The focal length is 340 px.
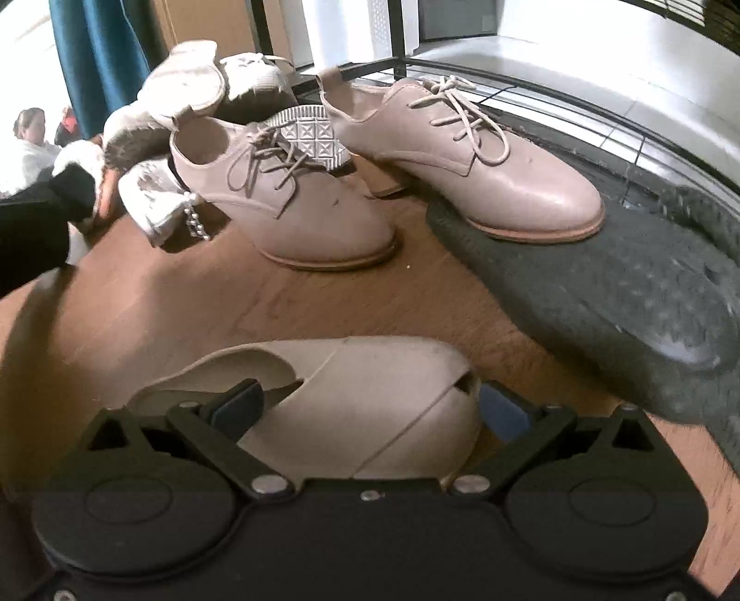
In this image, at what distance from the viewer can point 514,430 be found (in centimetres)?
9.7

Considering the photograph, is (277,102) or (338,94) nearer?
(338,94)

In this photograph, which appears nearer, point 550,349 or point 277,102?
point 550,349

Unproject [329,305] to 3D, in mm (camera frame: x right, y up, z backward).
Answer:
(-31, 0, -252)

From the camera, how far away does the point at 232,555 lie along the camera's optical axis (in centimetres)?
3.8

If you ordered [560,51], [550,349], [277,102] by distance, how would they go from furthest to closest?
[560,51]
[277,102]
[550,349]

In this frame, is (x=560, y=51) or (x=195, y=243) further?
(x=560, y=51)

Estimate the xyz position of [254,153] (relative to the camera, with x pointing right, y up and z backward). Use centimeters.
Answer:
(-9.1, 11.7, -23.8)

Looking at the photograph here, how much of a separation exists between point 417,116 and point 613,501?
22.2 centimetres

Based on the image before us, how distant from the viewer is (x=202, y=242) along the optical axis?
1.047 feet

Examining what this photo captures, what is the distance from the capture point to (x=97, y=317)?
27.4 cm

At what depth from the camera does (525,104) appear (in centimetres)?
49.1

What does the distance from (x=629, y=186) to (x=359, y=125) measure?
35.2 cm

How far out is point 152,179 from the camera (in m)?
0.291

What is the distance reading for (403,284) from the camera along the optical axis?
0.257 metres

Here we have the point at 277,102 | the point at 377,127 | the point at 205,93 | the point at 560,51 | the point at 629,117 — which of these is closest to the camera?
the point at 377,127

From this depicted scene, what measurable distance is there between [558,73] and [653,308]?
97.0 centimetres

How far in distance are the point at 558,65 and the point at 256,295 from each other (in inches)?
45.19

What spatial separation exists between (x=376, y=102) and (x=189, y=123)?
0.581ft

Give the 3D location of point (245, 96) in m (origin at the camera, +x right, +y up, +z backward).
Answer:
(-0.129, 0.211, -0.288)

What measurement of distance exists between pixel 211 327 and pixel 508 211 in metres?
0.230

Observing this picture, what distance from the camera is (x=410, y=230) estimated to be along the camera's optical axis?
29.3 centimetres

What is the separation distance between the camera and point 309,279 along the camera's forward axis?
270 mm
